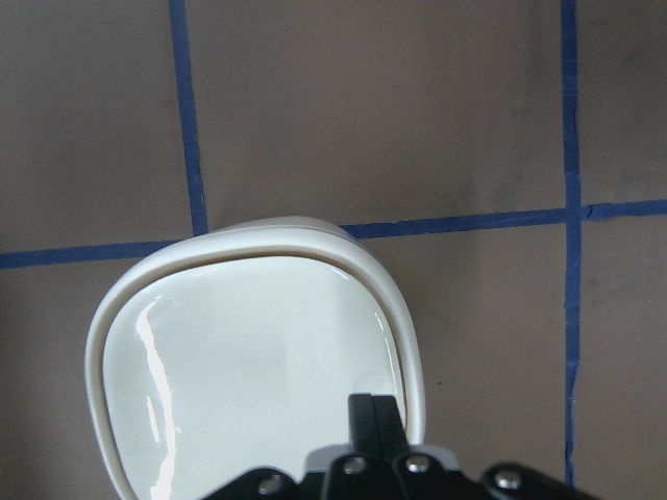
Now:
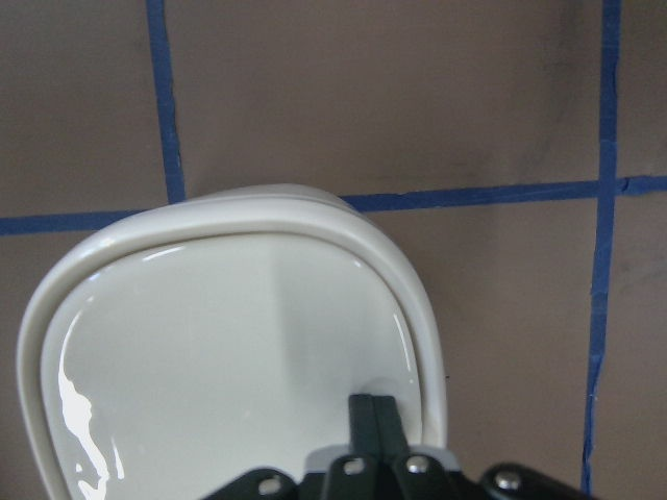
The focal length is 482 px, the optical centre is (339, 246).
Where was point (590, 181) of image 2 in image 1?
[558, 209]
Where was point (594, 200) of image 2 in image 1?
[563, 225]
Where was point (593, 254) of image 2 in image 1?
[564, 272]
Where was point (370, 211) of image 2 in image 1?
[367, 238]
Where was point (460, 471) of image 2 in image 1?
on the gripper
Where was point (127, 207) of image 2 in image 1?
[158, 239]
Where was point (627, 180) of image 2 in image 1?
[591, 208]
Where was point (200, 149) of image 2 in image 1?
[221, 188]
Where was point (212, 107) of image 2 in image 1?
[230, 153]
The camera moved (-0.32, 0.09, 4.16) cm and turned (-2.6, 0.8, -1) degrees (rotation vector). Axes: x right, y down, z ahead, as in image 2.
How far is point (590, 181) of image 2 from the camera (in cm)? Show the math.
Match in image 1: (558, 209)
Lens distortion: small
Without the rotation = (558, 209) rotated by (2.6, -0.8, 1) degrees = (552, 191)
Shift in x = 552 − 590 = -38 px
Pixels from centre = 552 − 339 = 213 px
Depth = (focal length × move right − pixels from centre × move ahead) / shift = (482 × (-0.32) − 213 × 4.16) / (-38) = (-154.24 − 886.08) / (-38) = -1040.32 / (-38) = 27.4 cm
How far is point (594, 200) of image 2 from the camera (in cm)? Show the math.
Match in image 1: (563, 225)
Lens distortion: small
Without the rotation = (563, 225) rotated by (2.6, -0.8, 1) degrees = (556, 207)
Shift in x = 556 − 594 = -38 px
Pixels from centre = 556 − 339 = 217 px
Depth = (focal length × move right − pixels from centre × move ahead) / shift = (482 × (-0.32) − 217 × 4.16) / (-38) = (-154.24 − 902.72) / (-38) = -1056.96 / (-38) = 27.8 cm
